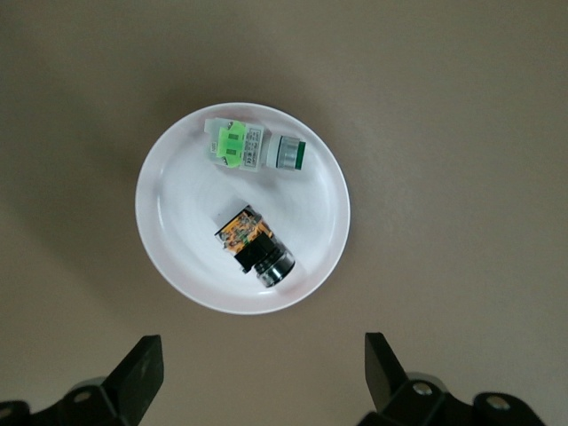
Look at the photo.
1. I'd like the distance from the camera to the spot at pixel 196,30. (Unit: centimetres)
27.8cm
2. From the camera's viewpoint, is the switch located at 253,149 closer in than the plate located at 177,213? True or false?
true
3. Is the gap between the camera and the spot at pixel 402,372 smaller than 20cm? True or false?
true
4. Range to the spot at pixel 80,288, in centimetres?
33.9cm
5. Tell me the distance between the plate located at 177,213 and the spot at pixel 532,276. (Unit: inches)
12.8in
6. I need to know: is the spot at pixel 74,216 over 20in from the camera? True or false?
false
